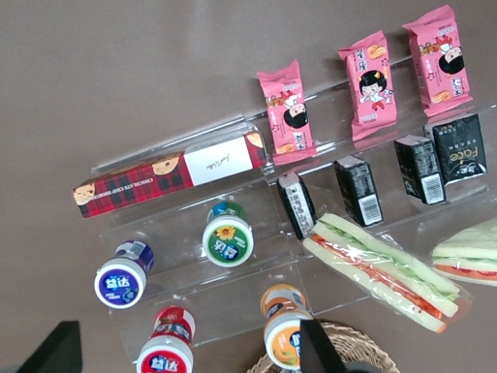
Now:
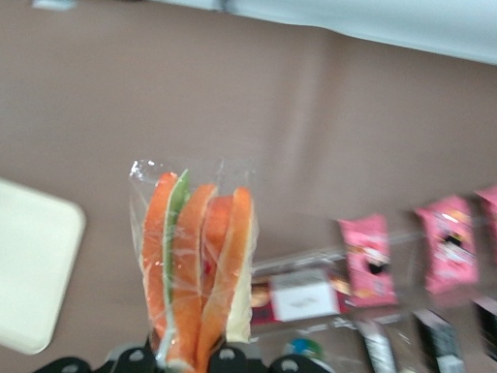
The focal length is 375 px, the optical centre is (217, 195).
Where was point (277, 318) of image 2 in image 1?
[193, 183]
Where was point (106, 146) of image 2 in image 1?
out of view
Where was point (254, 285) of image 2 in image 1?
[169, 154]
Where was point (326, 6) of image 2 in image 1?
out of view
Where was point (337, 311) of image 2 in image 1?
[254, 167]
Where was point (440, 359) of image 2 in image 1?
[361, 201]
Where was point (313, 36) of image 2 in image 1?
out of view
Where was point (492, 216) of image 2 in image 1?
[418, 50]
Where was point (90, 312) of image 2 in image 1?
[4, 214]
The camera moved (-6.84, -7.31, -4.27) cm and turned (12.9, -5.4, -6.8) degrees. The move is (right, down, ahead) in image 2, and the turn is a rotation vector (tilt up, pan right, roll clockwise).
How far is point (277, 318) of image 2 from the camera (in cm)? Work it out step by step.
In image 1: (193, 183)
Lens distortion: small
With the camera's turn undone = (193, 183) rotated by (-12.9, 5.4, 6.8) degrees = (225, 267)
Shift in x = 225 - 277 = -52 px
Pixels from centre = 225 - 217 = 8 px
Depth = (focal length * move right - pixels from centre * move ahead) / shift = (375 * (-6.84) - 8 * (-4.27)) / (-52) = (-2565 - (-34.16)) / (-52) = -2530.84 / (-52) = 48.7 cm
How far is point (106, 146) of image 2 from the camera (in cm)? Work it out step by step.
In image 1: out of view, so can't triangulate
Depth ~ 62.7 cm
